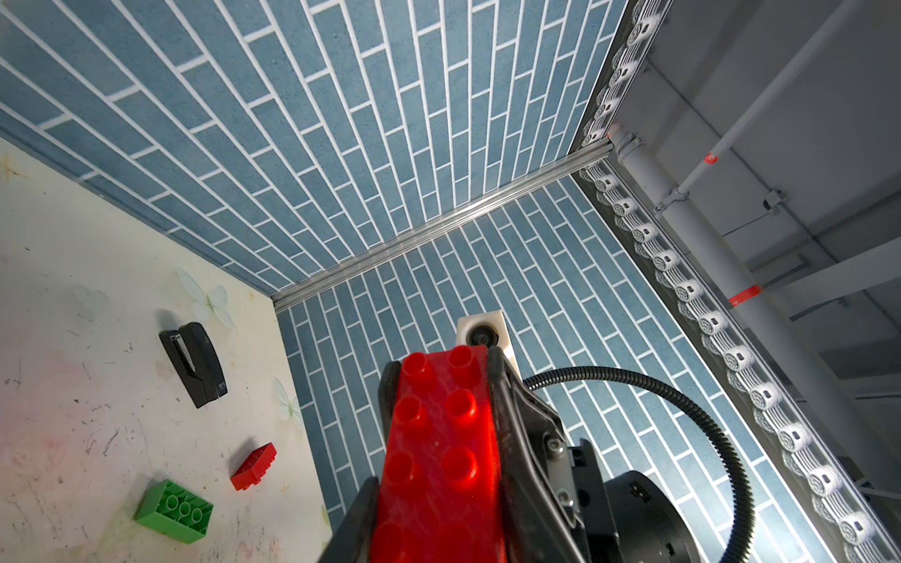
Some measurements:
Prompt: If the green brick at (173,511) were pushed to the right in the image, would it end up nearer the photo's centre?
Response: yes

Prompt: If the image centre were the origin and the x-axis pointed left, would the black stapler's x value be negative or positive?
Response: positive

